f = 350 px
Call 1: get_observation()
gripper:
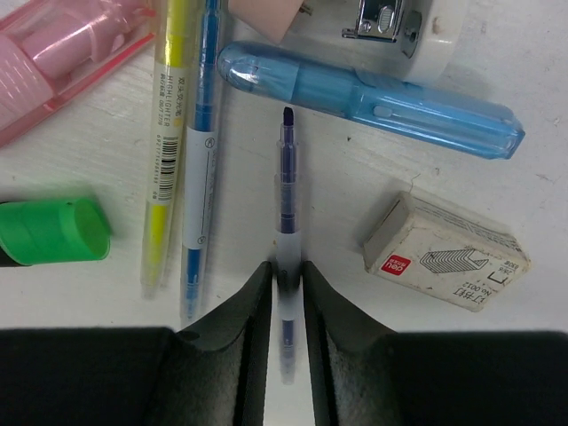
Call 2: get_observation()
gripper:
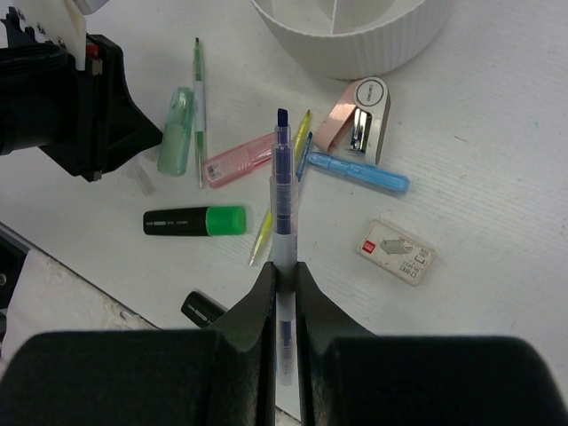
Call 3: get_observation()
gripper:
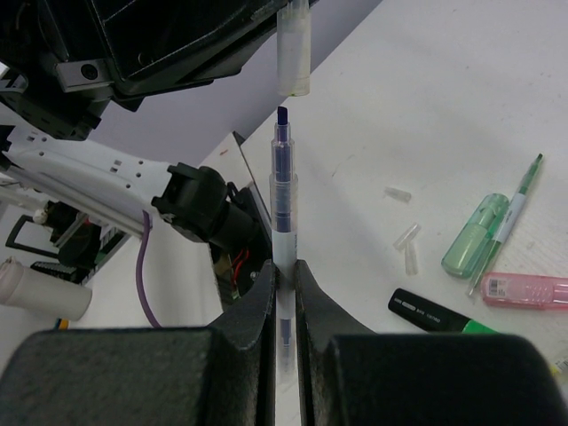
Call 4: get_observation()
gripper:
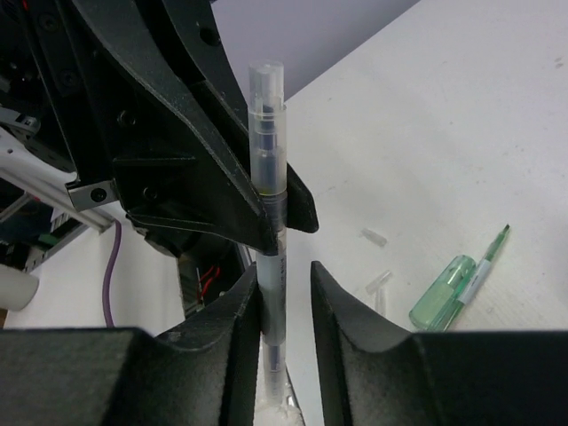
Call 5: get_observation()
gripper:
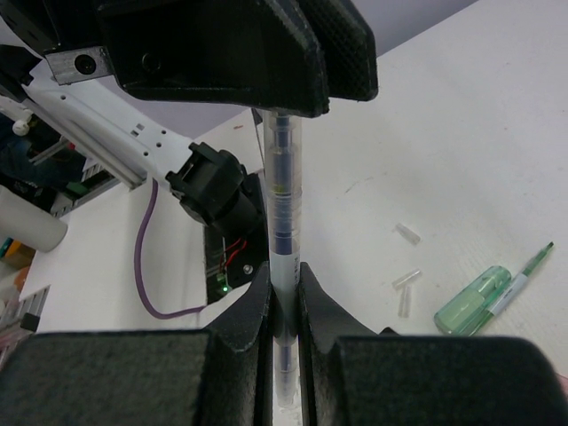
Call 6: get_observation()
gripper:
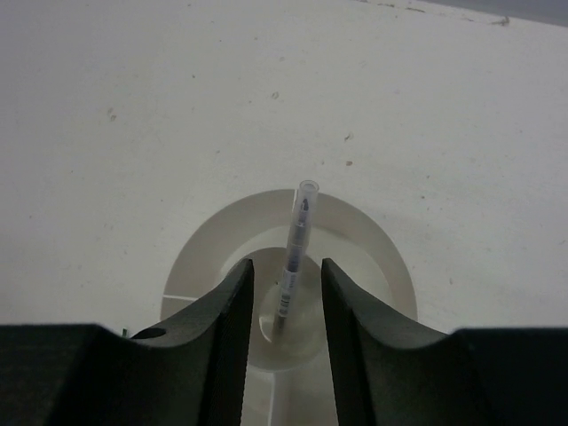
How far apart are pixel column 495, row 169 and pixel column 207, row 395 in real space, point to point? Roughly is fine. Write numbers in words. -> Thirty-one centimetres.
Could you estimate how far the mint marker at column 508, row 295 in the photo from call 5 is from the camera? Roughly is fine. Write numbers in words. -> Thirty-two centimetres.
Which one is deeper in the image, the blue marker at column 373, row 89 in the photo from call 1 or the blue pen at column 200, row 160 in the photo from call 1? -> The blue pen.
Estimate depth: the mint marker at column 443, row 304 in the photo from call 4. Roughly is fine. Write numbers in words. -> Thirty-three centimetres.
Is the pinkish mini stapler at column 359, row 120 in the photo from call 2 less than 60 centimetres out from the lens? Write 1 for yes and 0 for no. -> 1
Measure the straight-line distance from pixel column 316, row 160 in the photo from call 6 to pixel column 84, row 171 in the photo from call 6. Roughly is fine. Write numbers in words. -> Twenty-four centimetres.
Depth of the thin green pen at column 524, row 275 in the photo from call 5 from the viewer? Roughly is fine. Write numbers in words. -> Thirty-three centimetres.
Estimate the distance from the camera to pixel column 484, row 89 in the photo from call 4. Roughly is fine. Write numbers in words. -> Forty-five centimetres.
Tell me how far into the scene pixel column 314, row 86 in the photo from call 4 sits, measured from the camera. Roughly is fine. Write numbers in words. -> Sixty-four centimetres.
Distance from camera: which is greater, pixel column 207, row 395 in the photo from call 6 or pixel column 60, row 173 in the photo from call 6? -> Pixel column 60, row 173 in the photo from call 6.
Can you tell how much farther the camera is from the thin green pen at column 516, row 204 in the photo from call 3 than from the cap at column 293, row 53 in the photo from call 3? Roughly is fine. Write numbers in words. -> Twenty centimetres.
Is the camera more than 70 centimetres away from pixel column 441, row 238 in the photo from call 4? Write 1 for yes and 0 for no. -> 0
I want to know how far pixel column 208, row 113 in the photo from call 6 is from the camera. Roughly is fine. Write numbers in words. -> Thirty-six centimetres.
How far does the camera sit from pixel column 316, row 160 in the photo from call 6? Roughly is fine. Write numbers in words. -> Thirty-three centimetres.
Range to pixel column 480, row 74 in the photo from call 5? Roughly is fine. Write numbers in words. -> Fifty centimetres.
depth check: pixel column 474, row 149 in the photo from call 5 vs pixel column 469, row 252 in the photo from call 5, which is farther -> Pixel column 474, row 149 in the photo from call 5.
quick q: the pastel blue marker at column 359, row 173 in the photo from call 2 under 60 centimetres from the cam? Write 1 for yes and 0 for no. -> 1
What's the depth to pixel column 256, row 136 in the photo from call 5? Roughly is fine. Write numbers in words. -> Sixty-six centimetres.
